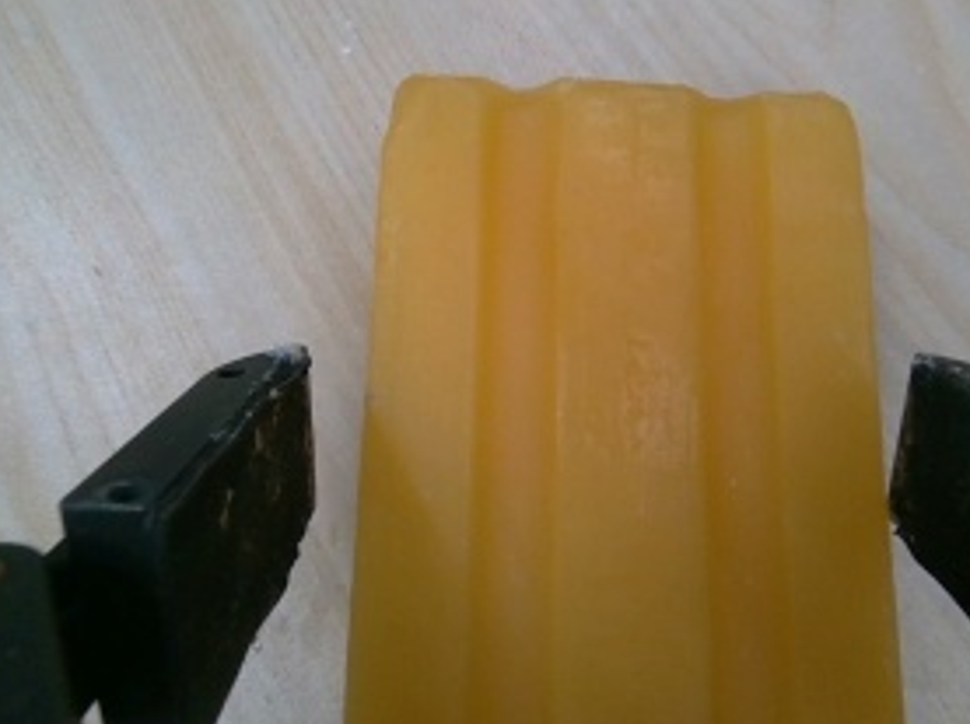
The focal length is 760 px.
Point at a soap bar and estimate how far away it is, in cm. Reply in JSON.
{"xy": [625, 592], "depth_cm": 10.0}
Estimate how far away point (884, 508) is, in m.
0.104
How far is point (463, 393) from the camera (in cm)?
10.4
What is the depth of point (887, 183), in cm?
14.4
